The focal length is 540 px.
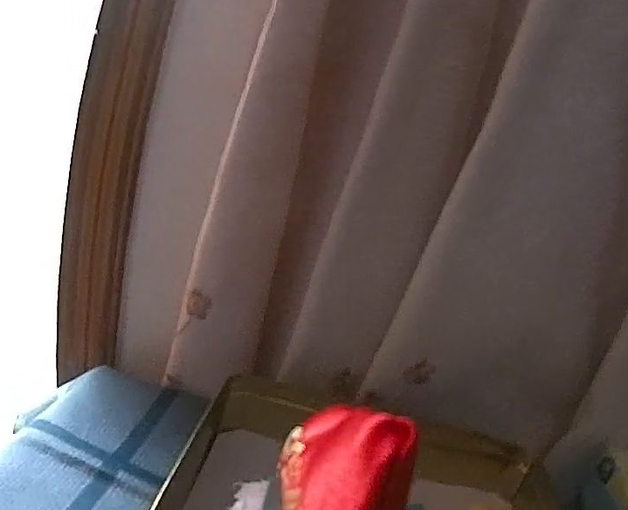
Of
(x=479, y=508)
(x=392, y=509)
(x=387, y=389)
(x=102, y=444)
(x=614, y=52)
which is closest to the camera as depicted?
(x=392, y=509)

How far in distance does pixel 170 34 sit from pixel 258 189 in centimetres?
14.4

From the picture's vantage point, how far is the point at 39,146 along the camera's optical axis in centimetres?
44.6

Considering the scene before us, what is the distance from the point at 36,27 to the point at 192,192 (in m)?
0.27

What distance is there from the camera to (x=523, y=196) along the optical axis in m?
0.26

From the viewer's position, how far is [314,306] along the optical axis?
302 millimetres

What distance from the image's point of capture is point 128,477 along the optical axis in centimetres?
25.6

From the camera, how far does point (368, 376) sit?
0.31 metres

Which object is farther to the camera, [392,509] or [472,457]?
[472,457]

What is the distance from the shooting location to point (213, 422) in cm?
27.3

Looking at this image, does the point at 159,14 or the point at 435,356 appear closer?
the point at 435,356

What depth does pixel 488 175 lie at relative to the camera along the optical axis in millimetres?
252

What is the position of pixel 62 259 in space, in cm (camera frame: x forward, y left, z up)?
(39.0, 19.7, 0.3)

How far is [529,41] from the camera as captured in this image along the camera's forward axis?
224 millimetres

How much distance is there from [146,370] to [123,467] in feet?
0.43

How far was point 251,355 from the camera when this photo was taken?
0.32 m

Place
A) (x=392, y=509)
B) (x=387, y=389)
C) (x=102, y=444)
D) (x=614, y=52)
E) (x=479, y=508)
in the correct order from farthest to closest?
(x=387, y=389), (x=102, y=444), (x=614, y=52), (x=479, y=508), (x=392, y=509)

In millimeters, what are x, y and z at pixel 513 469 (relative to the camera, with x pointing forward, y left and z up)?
(285, -120, -125)

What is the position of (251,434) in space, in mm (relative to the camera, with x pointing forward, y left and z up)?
(303, 38, -105)

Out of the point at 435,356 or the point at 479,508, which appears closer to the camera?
the point at 479,508

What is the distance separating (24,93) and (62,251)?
185 millimetres

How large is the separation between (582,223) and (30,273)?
503 millimetres

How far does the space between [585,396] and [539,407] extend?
33mm
